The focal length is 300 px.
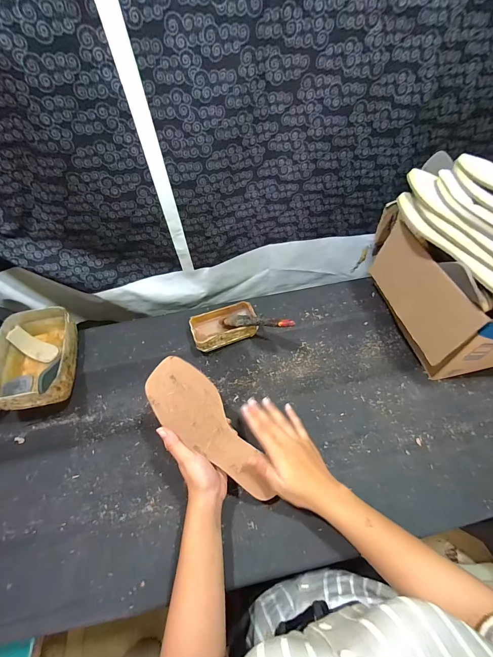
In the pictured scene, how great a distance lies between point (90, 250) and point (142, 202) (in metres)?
0.191

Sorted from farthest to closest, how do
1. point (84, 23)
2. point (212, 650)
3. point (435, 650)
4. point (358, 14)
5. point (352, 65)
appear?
point (352, 65)
point (358, 14)
point (84, 23)
point (212, 650)
point (435, 650)

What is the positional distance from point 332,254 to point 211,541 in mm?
762

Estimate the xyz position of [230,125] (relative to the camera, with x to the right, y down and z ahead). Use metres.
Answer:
(-0.029, -0.362, 0.531)

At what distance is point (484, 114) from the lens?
61.5 centimetres

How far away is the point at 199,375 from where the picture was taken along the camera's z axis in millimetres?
426

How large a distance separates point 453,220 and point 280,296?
0.326 metres

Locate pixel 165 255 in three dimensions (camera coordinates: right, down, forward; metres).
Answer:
(-0.194, -0.176, 0.716)

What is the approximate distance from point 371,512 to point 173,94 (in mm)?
666

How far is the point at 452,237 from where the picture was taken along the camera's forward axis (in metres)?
0.401

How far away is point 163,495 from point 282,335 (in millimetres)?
341

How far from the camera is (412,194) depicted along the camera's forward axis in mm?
451

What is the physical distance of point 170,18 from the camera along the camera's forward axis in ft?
1.349

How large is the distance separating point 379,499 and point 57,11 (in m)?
0.783

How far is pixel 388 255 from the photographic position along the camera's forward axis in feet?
1.772

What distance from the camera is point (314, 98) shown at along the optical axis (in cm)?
54.3

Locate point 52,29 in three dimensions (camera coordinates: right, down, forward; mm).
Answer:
(-250, -386, 384)

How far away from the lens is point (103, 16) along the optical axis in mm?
392

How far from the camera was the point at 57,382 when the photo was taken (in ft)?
1.612

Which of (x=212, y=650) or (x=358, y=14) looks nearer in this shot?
(x=212, y=650)

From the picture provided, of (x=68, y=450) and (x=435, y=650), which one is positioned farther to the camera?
(x=68, y=450)

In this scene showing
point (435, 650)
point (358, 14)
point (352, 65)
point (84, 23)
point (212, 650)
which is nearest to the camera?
point (435, 650)

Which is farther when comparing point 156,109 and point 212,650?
point 156,109
